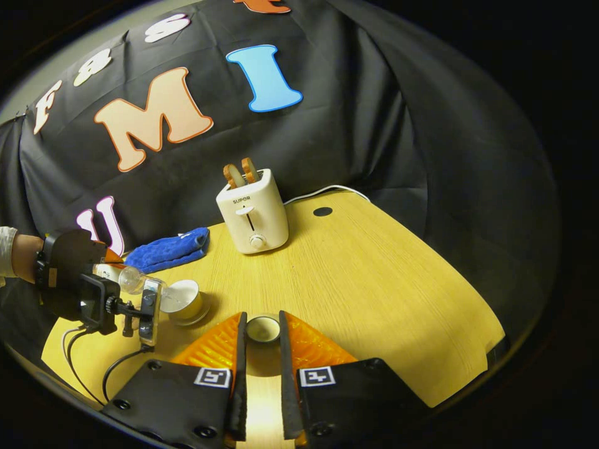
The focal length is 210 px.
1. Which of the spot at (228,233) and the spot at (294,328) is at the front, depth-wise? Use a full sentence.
Between the spot at (228,233) and the spot at (294,328), the one closer to the camera is the spot at (294,328).
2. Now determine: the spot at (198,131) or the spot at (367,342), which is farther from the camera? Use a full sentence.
Between the spot at (198,131) and the spot at (367,342), the object deeper in the scene is the spot at (198,131).
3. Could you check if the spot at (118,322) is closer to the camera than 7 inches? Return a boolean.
False
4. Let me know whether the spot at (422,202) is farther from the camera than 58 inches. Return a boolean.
False
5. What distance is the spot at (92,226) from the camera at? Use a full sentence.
The spot at (92,226) has a depth from the camera of 21 inches.
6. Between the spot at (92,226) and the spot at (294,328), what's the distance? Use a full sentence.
The direct distance between the spot at (92,226) and the spot at (294,328) works out to 39 inches.
